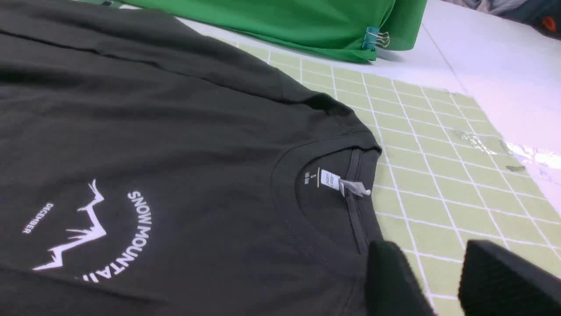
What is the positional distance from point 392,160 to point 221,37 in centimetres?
32.9

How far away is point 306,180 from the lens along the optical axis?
1.210ft

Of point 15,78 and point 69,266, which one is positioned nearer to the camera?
point 69,266

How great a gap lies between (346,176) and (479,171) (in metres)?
0.183

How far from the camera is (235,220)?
310 mm

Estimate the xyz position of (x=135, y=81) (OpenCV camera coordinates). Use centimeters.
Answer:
(-16.2, -8.9, 42.2)

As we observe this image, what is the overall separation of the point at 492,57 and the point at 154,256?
87.2cm

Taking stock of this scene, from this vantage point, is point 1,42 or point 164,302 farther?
point 1,42

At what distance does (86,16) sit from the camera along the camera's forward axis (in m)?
0.509

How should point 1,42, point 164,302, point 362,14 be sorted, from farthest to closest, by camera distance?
point 362,14 → point 1,42 → point 164,302

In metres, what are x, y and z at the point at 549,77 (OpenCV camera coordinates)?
(0.563, -0.190, 0.861)

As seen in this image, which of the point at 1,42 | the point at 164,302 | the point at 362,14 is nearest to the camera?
the point at 164,302

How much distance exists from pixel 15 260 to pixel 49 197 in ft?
0.182

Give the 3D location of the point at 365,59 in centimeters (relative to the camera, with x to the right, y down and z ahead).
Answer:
(12.5, -17.2, 64.9)

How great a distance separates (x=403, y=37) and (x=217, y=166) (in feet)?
1.538

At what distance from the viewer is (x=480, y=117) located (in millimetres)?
592

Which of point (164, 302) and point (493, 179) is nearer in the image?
point (164, 302)

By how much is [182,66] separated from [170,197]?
0.221m

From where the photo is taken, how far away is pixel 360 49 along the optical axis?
650mm

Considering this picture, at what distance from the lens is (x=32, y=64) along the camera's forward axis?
1.265 feet

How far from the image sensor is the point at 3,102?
34.7 cm

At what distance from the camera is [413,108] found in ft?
1.837

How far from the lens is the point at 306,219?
0.329 m
